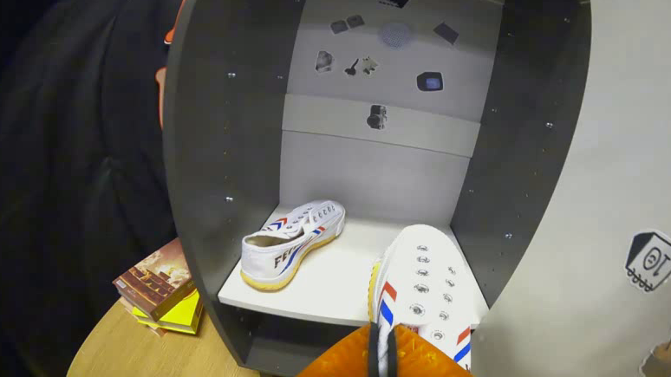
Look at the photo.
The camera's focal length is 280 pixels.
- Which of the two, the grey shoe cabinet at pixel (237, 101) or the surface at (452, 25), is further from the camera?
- the surface at (452, 25)
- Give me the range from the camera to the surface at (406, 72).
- 17.6 inches
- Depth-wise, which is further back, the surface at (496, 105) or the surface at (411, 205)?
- the surface at (411, 205)
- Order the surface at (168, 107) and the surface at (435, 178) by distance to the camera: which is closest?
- the surface at (168, 107)
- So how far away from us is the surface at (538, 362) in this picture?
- 6.1 inches
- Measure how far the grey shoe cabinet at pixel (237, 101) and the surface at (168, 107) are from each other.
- 4.7 inches
